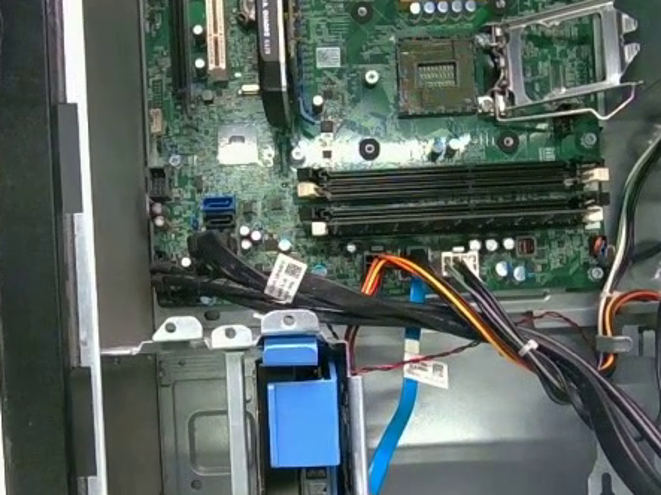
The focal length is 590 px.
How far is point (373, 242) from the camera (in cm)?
31.4
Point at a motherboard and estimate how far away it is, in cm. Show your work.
Location: (324, 128)
Endpoints: (146, 131), (599, 131)
Size in pixels = 599 - 146 = 453 px
True size ≈ 24.5 cm
Distance = focal length × true size / size in pixels = 590 × 24.5 / 453 = 31.9 cm
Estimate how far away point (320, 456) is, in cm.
18.0
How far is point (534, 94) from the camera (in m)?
0.316
